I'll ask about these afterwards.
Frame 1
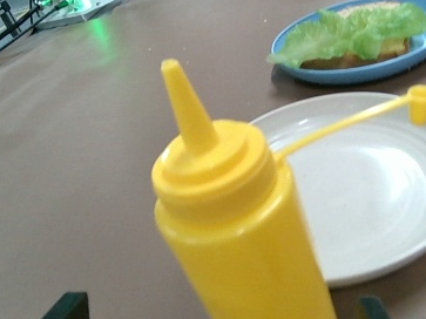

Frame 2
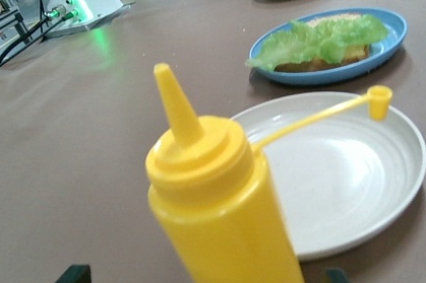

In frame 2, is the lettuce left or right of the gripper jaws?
Right.
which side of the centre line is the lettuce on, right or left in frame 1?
Right.
